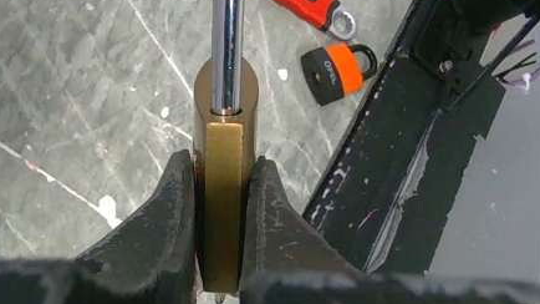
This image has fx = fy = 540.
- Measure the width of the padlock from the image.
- 4.3 cm
